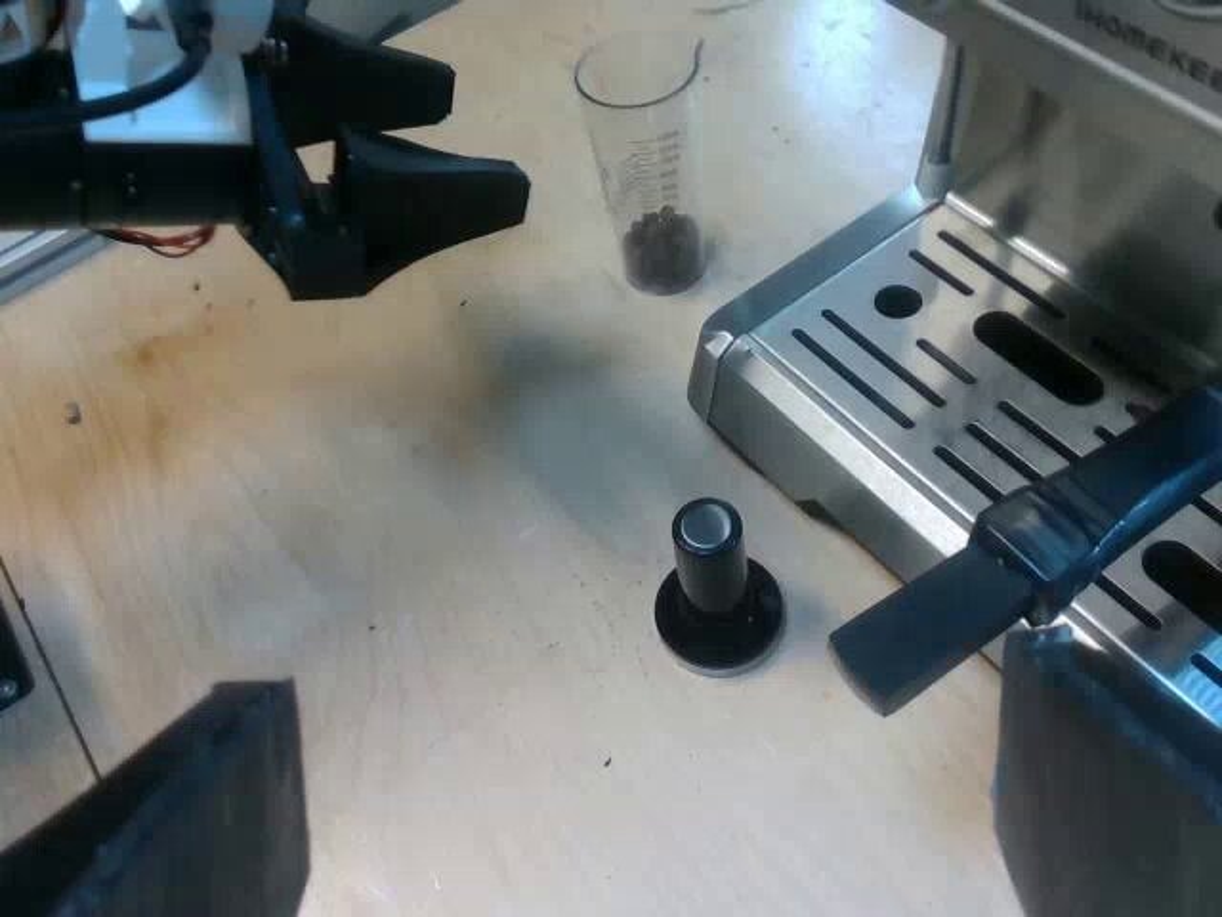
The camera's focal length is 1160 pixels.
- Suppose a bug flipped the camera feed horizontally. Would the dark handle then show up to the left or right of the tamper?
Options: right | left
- left
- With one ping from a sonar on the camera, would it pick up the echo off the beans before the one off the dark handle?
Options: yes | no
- no
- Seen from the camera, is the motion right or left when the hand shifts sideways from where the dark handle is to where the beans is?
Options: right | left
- left
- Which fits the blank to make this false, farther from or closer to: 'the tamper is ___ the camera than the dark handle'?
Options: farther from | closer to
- closer to
